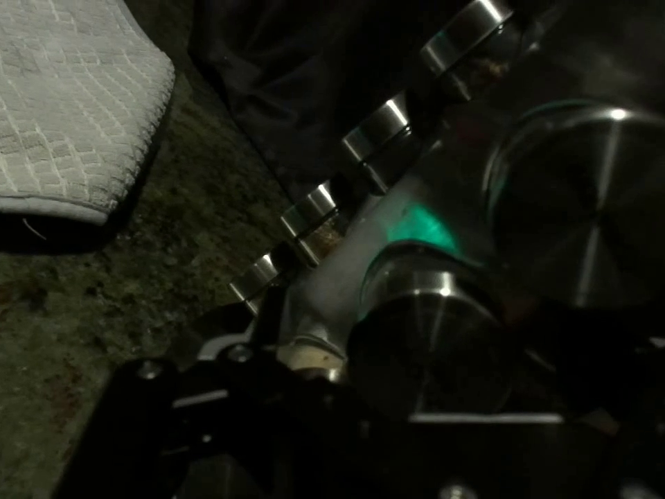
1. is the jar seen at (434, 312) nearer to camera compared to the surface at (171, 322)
Yes
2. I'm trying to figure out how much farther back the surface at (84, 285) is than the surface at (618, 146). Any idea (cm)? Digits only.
18.8
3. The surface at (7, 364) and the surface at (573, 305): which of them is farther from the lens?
surface at (7, 364)
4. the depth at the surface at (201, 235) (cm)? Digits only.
39.5
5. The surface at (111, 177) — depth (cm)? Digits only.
32.7
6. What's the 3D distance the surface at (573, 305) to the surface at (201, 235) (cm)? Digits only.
31.5
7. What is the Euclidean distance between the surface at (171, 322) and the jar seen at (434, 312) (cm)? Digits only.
22.8
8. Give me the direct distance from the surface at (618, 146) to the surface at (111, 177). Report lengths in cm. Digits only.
29.7
